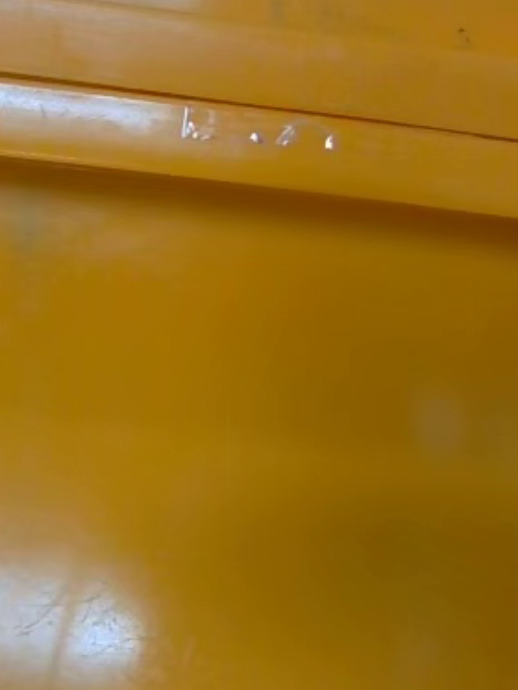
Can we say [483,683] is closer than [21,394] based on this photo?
No

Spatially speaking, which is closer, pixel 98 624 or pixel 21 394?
pixel 21 394

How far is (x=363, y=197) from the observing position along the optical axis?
156 millimetres

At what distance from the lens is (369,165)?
153 mm

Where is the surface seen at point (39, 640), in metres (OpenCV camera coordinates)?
(-0.079, 0.107, 0.255)

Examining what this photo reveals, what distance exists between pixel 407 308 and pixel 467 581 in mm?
104

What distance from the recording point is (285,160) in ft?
0.500

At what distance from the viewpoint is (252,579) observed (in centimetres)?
25.2

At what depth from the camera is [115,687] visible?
262 millimetres

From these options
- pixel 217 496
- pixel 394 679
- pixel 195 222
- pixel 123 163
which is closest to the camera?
pixel 123 163

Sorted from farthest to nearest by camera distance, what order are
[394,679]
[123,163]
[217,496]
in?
1. [394,679]
2. [217,496]
3. [123,163]

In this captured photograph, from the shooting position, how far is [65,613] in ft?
0.828

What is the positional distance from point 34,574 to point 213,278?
0.122 metres

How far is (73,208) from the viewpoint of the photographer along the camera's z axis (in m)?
0.215

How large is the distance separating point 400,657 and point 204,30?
22.3 cm

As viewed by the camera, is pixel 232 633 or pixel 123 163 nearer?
pixel 123 163

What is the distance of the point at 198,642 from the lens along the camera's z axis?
0.847 ft

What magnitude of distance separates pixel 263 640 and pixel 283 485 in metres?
0.063

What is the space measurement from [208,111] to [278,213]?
71mm

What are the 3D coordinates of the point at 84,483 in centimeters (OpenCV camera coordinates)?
(-5.8, 4.6, 23.9)

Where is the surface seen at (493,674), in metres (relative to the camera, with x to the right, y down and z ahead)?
(0.088, 0.124, 0.268)

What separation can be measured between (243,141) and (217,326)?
0.277ft

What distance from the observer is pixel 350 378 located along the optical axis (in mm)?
233
